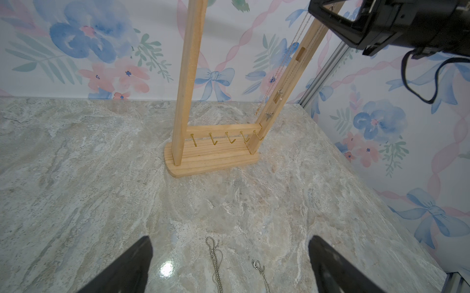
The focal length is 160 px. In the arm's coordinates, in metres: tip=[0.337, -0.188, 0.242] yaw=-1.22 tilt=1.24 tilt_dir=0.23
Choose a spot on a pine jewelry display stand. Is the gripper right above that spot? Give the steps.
Pine jewelry display stand: at (204, 149)
Spot straight below the gripper: (183, 285)
Offset right in the picture ≈ 0.000 m
Offset up in the picture ≈ 0.254 m
Picture right, in the arm's axes = (cos(yaw), sin(yaw)) = (cos(-1.22), sin(-1.22)) = (0.344, -0.939)
Picture up, in the arm's axes = (-sin(yaw), cos(yaw)) = (0.939, 0.344)
Move = offset right × picture right + offset up × picture up = 0.000 × (0.344, -0.939) + 0.254 × (0.939, 0.344) = (0.239, 0.087) m
Target = tip + move = (0.337, -0.188) + (0.239, 0.087) = (0.576, -0.101) m
Distance to move = √(0.239² + 0.087²) = 0.254 m
Lined up (within 0.02 m)? 0.254 ≥ 0.02, so no
